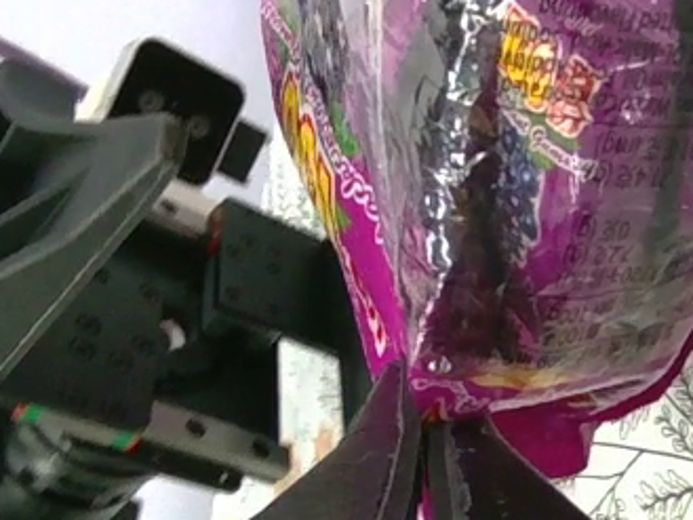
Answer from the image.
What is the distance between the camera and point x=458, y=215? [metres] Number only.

0.101

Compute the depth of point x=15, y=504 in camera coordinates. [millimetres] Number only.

287

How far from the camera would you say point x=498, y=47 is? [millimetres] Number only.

87

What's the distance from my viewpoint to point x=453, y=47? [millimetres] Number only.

90

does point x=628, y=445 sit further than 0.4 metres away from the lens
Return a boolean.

False

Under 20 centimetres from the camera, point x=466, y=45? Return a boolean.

True

